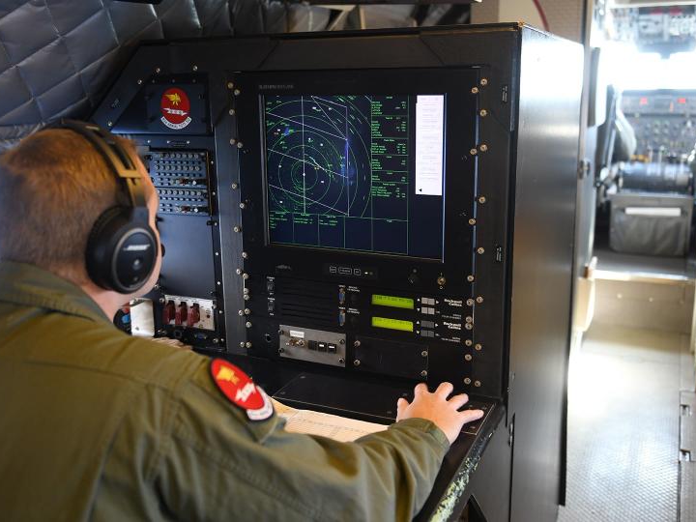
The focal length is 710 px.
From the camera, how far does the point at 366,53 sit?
1.79 meters

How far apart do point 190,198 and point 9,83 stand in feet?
1.86

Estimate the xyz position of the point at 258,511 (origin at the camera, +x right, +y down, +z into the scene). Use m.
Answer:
(-0.13, 0.36, 1.01)

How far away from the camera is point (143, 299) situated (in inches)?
90.6

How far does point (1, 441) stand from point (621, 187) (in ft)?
19.8

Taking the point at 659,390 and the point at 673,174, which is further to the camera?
the point at 673,174

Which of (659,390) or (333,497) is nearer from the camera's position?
(333,497)

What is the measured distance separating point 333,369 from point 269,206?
499 millimetres

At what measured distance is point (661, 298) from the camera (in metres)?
5.08

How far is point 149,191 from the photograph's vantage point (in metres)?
1.22

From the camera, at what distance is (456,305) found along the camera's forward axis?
1818mm

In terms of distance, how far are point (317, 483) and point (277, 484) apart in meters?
0.07

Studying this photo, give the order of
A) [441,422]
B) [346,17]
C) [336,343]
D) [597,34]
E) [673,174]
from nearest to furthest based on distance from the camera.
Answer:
[441,422]
[336,343]
[346,17]
[597,34]
[673,174]

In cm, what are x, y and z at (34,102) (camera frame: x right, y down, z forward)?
(-89, -45, 201)

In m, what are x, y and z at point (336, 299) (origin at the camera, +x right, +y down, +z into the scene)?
(-0.03, 0.11, 1.96)

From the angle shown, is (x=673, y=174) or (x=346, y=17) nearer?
(x=346, y=17)

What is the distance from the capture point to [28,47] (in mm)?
1835

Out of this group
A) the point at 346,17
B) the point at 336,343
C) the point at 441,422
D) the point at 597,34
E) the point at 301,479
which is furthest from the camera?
the point at 597,34

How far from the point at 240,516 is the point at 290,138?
116 centimetres

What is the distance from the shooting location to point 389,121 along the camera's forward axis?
177 centimetres

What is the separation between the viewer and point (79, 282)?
1105mm

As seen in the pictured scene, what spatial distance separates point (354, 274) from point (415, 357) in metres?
0.28

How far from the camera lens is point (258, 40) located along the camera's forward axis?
1916mm
